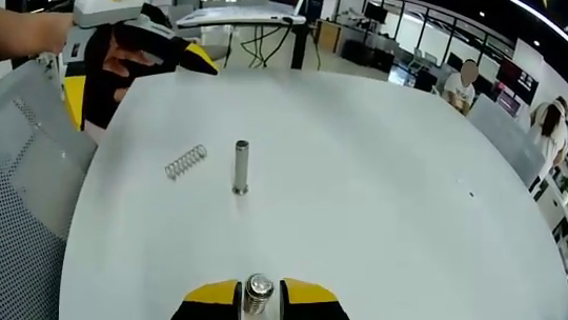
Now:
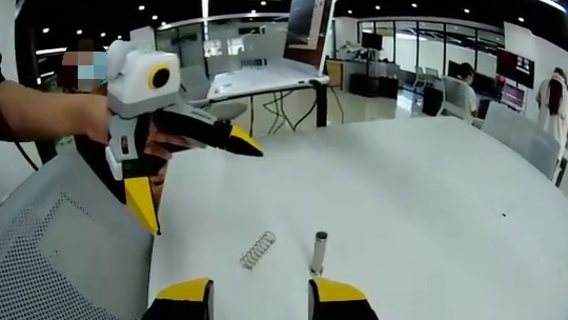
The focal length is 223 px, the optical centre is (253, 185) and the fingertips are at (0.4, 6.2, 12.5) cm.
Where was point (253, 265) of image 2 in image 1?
[178, 175]
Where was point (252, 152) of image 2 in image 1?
[207, 69]
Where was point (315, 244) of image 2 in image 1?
[236, 154]
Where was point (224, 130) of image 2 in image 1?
[181, 45]
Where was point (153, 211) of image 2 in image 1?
[81, 107]
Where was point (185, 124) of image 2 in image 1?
[145, 40]
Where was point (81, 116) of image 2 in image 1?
[49, 33]
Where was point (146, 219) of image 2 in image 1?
[73, 114]
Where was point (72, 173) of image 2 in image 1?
[31, 82]
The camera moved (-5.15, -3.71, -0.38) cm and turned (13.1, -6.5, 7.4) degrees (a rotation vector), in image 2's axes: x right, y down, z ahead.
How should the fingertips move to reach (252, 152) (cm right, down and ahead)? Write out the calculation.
In image 1: (207, 69)
Lens distortion: too large to triangulate
Depth ≈ 26.3 cm
Right of the camera = (x - centre x) · depth / focal length = (252 - 253) · 26.3 / 223 = -0.1 cm
Down from the camera = (y - centre y) · depth / focal length = (152 - 185) · 26.3 / 223 = -3.9 cm
Offset = (right, down, depth) - fingertips = (-0.1, -3.9, 26.3) - (0.4, 6.2, 12.5) = (-0.5, -10.1, 13.8) cm
Between the fingers? no
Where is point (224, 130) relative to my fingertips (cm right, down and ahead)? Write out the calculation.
In image 1: (181, 45)
Lens distortion: too large to triangulate
Depth ≈ 25.5 cm
Right of the camera ≈ -3.4 cm
Down from the camera ≈ -6.5 cm
Offset = (right, down, depth) - fingertips = (-3.4, -6.5, 25.5) - (0.4, 6.2, 12.5) = (-3.8, -12.7, 13.0) cm
Between the fingers? no
